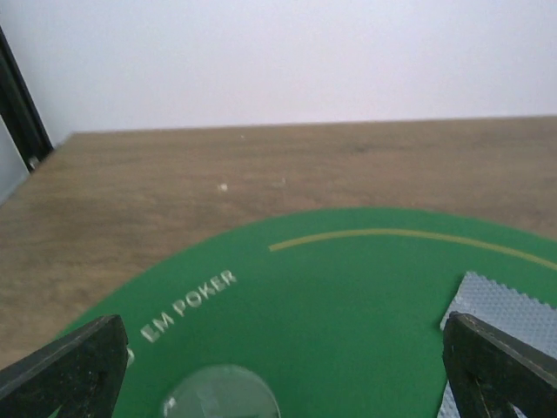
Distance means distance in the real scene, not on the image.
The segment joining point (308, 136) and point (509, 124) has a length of 0.299 m.
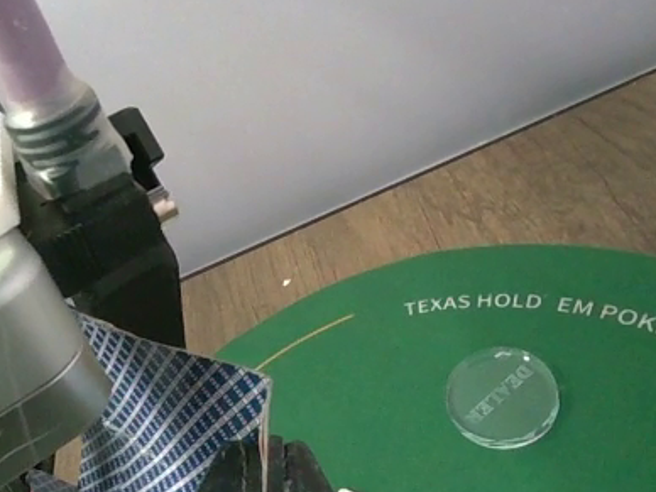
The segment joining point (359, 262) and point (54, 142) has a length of 0.430 m.
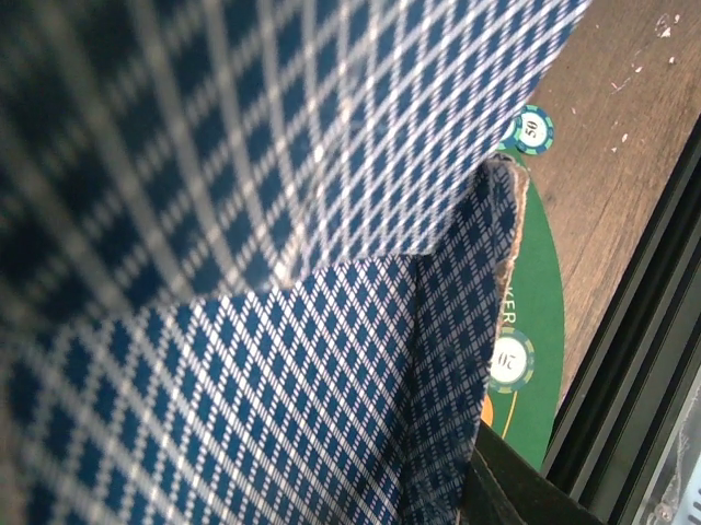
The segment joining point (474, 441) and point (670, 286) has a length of 0.374 m.
